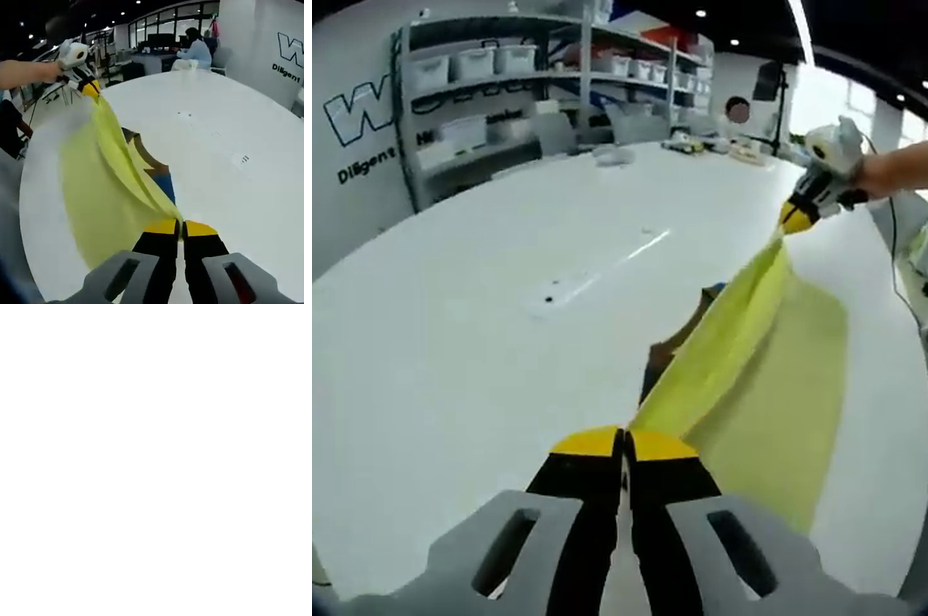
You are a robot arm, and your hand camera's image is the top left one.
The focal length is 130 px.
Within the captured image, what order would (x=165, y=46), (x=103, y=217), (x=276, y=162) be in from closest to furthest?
(x=103, y=217) < (x=276, y=162) < (x=165, y=46)

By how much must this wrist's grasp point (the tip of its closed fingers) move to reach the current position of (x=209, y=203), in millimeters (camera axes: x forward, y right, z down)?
(73, 55, 24)

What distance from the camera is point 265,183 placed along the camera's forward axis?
194mm

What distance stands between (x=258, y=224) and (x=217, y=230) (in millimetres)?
79

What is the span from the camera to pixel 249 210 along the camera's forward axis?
0.168m

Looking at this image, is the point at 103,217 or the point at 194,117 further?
the point at 194,117

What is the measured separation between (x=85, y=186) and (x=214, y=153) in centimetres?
27.8

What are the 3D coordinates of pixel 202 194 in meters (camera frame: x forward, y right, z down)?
(0.207, 0.083, 0.071)

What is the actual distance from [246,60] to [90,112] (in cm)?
242.3

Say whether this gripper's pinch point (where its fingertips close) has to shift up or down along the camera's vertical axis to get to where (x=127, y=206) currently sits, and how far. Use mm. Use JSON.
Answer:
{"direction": "down", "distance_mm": 26}

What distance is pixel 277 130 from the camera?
11.78 inches

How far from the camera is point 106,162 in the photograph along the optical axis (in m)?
0.275

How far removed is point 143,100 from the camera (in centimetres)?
46.2

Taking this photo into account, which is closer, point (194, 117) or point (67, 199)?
point (67, 199)

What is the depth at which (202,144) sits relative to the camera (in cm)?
28.6

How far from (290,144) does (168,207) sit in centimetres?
44.6

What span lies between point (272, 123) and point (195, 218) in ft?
1.451

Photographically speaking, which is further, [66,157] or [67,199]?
[66,157]

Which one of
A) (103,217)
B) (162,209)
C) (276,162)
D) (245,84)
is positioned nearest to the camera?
(162,209)

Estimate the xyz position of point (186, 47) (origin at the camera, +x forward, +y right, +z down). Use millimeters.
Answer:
(1588, 426, -1659)

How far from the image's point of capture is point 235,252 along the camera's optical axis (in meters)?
0.128

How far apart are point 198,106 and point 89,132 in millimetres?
348

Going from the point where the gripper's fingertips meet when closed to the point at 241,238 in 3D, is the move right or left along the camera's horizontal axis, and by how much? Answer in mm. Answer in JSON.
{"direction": "right", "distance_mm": 96}

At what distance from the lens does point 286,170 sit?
200mm

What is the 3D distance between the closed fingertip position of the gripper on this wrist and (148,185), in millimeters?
62

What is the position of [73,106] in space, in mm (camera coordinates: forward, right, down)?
(549, -395, -219)

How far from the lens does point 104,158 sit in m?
0.287
